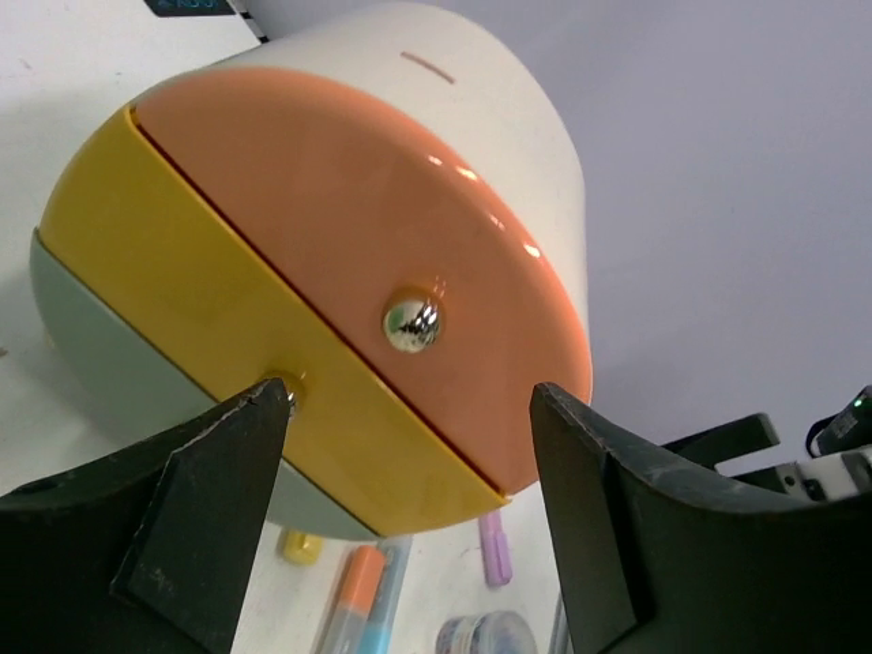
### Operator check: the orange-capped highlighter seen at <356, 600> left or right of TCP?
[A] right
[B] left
B

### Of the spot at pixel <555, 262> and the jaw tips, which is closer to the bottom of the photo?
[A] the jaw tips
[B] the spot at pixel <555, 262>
A

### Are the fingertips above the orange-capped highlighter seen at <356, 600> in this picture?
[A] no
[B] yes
B

